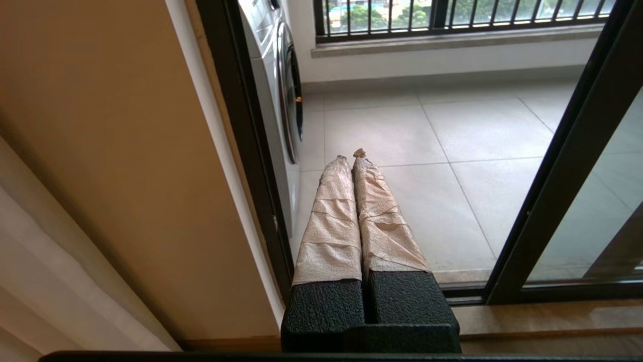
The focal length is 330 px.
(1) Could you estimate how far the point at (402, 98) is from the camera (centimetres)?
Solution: Relative to the camera, the point at (402, 98) sits at a depth of 220.5 centimetres.
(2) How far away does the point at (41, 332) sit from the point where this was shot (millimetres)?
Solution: Along the camera's viewing axis, the point at (41, 332) is 585 millimetres out.
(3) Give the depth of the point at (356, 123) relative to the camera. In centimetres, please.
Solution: Relative to the camera, the point at (356, 123) sits at a depth of 201.5 centimetres.
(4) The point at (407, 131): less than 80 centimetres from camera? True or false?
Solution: False
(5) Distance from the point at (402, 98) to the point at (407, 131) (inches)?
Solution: Going straight from the point at (407, 131) to the point at (402, 98) covers 16.2 inches.
